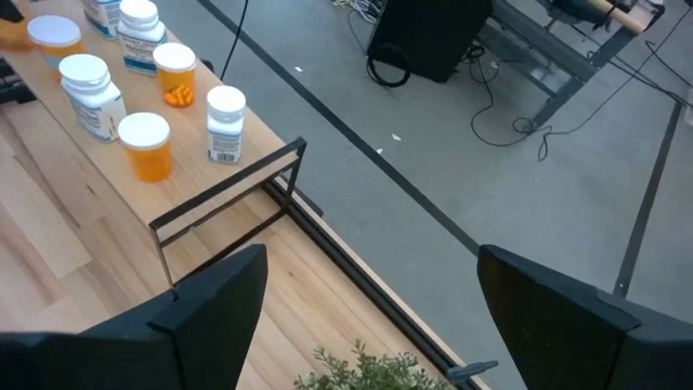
Input: The white bottle located at column 94, row 96 relative to the end effector axis, up/down, as seen from the wrist camera? Reply in plain English.
Output: 2.7 cm up.
Input: I'm aiming for the white bottle located at column 94, row 96: left or right from here? Reply in plain English.
Output: Left, judging by the image.
Input: Need to know: does aligning with the white cap located at column 143, row 126 require a leftward move of the jaws?
Output: yes
